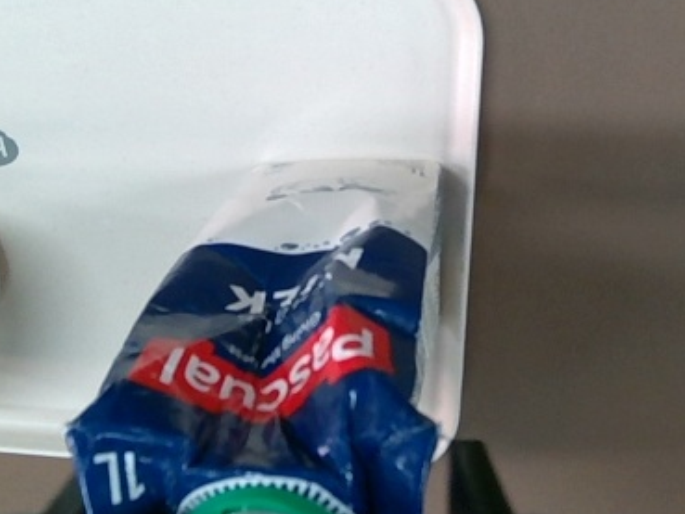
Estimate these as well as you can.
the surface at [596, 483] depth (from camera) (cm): 32.4
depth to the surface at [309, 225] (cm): 19.1
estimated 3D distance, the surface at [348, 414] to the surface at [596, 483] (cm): 24.7
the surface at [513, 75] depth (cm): 26.9
